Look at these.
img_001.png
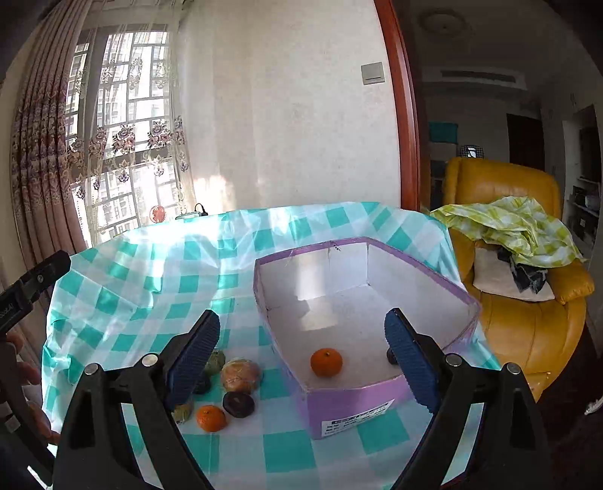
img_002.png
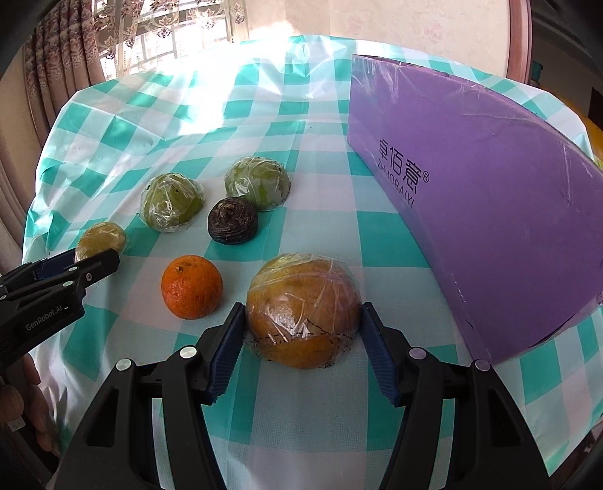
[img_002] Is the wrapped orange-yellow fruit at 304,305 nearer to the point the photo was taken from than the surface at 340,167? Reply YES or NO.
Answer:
YES
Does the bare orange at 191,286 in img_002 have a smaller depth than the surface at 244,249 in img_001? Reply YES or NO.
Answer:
YES
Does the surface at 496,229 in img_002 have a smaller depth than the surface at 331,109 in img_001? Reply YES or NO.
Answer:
YES
